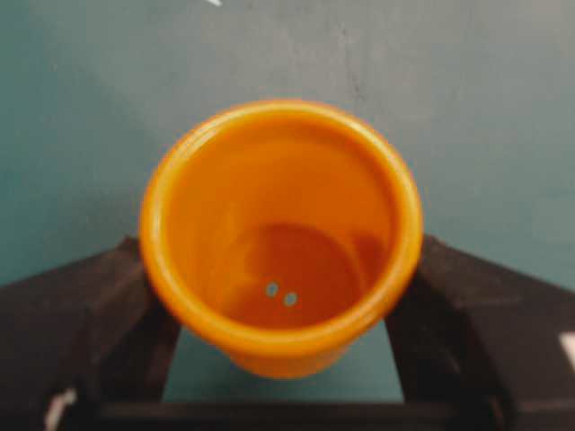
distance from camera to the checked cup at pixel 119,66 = no checked cup in this image
estimated 3D distance, the spot at pixel 389,29 to the spot at pixel 79,198 = 0.143 meters
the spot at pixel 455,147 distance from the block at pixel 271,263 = not in this picture
